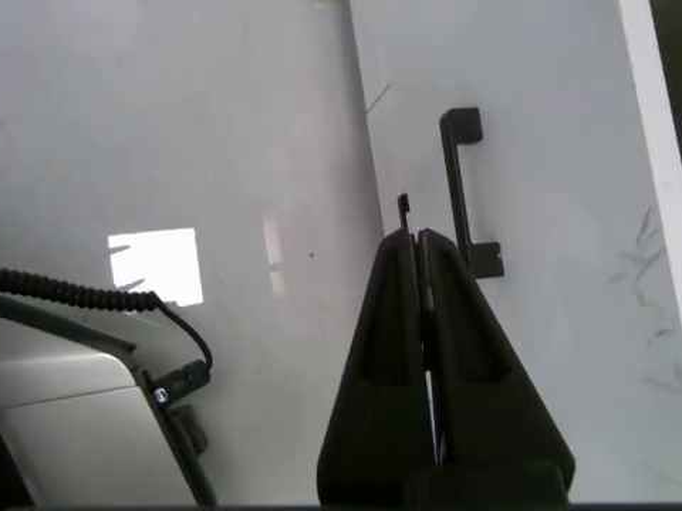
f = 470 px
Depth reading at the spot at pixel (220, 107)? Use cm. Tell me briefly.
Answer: It's roughly 63.3 cm from the lens.
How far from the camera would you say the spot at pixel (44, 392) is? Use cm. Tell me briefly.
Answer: Approximately 37.8 cm.
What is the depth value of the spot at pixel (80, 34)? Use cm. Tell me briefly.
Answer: It's roughly 60.3 cm from the lens.
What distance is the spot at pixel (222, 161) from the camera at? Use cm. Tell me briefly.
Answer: Depth: 62.8 cm.
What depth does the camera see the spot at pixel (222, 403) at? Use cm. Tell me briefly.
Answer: The camera is 61.3 cm from the spot at pixel (222, 403).
